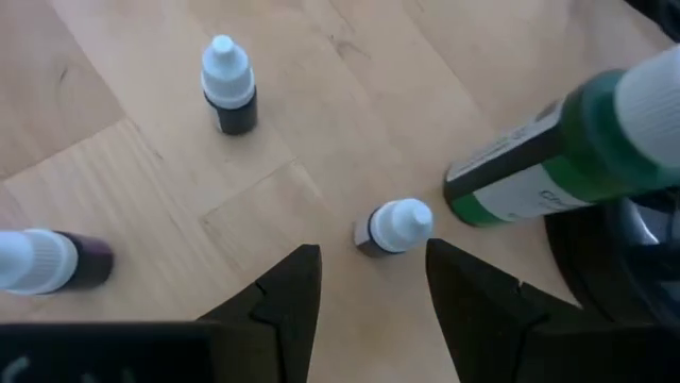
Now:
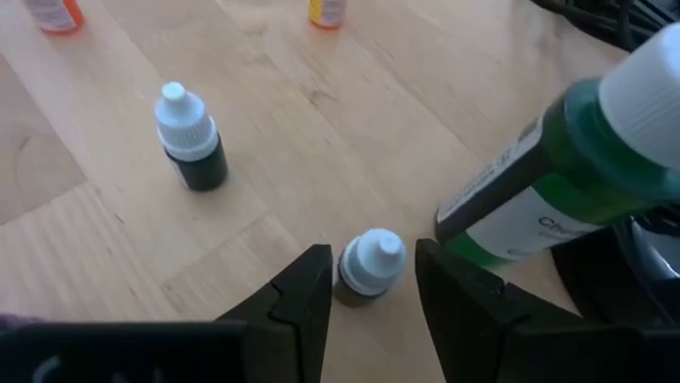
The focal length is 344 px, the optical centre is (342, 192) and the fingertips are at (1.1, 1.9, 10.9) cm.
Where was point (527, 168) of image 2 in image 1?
[539, 148]
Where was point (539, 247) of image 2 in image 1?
[536, 214]
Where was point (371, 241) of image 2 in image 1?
[404, 210]
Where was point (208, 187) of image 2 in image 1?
[240, 132]
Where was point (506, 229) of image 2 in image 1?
[510, 196]
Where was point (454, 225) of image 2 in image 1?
[462, 186]
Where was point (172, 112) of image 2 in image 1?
[219, 64]
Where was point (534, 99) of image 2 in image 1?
[556, 65]
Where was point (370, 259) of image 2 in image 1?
[400, 224]
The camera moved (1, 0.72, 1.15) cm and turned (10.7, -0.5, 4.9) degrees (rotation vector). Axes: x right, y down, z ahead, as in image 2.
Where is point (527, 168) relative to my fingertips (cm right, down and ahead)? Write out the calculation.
Match in image 1: (539, 148)
Lens distortion: small
Without the rotation = (539, 148) rotated by (-10.7, 0.5, -4.9) degrees = (539, 196)
Disparity in y = 196 − 168 = 28 px
Pixels from centre = 196 − 192 = 4 px
Depth = (focal length × move down − pixels from centre × move ahead) ÷ disparity = (344 × 0.72 − 4 × 1.15) ÷ 28 = (247.68 − 4.6) ÷ 28 = 243.08 ÷ 28 = 8.7 cm
Right of the camera = (x − centre x) × depth ÷ focal length = (527 − 342) × 8.7 ÷ 344 = 4.7 cm
Down from the camera = (y − centre y) × depth ÷ focal length = (168 − 192) × 8.7 ÷ 344 = -0.6 cm
From the fingertips = (right, down, depth) − fingertips = (4.7, -0.6, 8.7) − (1.1, 1.9, 10.9) = (3.6, -2.5, -2.2) cm
Between the fingers? no
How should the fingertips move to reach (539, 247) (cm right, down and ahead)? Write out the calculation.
Match in image 1: (536, 214)
Lens distortion: small
Without the rotation = (536, 214) rotated by (-10.7, 0.5, -4.9) degrees = (549, 263)
Disparity in y = 263 − 247 = 16 px
Pixels from centre = 263 − 192 = 71 px
Depth = (focal length × move down − pixels from centre × move ahead) ÷ disparity = (344 × 0.72 − 71 × 1.15) ÷ 16 = (247.68 − 81.65) ÷ 16 = 166.03 ÷ 16 = 10.4 cm
Right of the camera = (x − centre x) × depth ÷ focal length = (539 − 342) × 10.4 ÷ 344 = 6.0 cm
Down from the camera = (y − centre y) × depth ÷ focal length = (247 − 192) × 10.4 ÷ 344 = 1.7 cm
From the fingertips = (right, down, depth) − fingertips = (6.0, 1.7, 10.4) − (1.1, 1.9, 10.9) = (4.9, -0.2, -0.5) cm
Between the fingers? maybe
